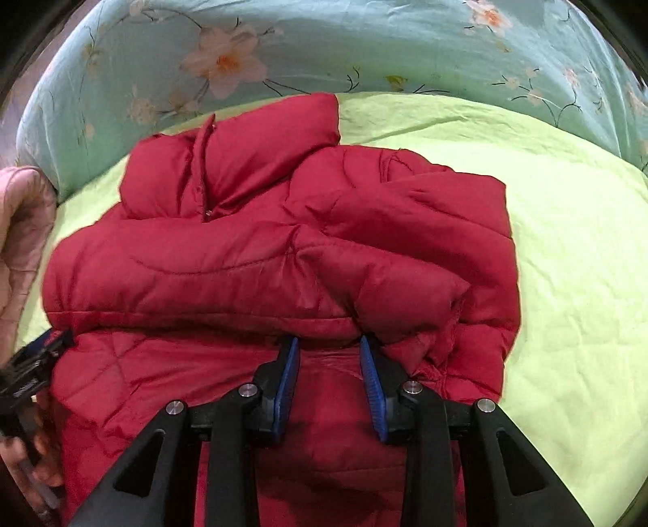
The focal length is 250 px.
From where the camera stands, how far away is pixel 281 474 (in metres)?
0.074

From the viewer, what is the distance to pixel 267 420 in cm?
6.4

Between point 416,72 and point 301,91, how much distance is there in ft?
0.443

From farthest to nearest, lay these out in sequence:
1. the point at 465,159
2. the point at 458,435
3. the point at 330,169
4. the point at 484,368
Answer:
the point at 465,159 > the point at 330,169 > the point at 484,368 > the point at 458,435

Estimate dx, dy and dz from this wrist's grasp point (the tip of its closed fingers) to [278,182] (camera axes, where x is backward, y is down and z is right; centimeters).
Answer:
(-5.1, -10.9, -4.0)

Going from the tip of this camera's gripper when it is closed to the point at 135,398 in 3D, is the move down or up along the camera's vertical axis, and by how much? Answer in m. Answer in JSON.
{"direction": "down", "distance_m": 0.029}

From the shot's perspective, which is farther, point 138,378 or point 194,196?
point 194,196

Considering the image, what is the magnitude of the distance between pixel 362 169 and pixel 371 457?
6.43 inches

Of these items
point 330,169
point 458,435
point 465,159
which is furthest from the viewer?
point 465,159

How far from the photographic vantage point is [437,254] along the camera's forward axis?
100mm

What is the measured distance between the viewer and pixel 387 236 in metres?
0.104

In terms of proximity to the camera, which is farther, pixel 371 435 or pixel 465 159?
pixel 465 159

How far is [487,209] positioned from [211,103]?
0.322 meters

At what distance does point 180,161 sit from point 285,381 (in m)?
0.229

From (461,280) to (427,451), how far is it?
6.8cm

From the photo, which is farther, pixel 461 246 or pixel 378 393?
pixel 461 246

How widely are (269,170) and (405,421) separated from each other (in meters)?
0.179

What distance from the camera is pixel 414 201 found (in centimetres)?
10.6

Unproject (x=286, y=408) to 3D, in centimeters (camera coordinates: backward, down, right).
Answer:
(-7.7, 4.5, -1.4)

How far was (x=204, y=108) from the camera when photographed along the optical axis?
23.9 cm

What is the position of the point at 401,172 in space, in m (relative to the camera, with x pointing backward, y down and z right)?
(-0.146, -0.066, 0.047)

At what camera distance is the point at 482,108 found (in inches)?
7.79

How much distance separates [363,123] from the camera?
230 millimetres

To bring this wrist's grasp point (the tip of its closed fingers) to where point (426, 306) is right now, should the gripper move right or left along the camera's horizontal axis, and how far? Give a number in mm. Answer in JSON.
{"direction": "right", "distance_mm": 35}

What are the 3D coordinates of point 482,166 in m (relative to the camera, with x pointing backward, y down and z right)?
(-0.185, -0.103, 0.144)

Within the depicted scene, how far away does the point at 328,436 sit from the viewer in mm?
82

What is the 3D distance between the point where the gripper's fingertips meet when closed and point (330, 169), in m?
0.119
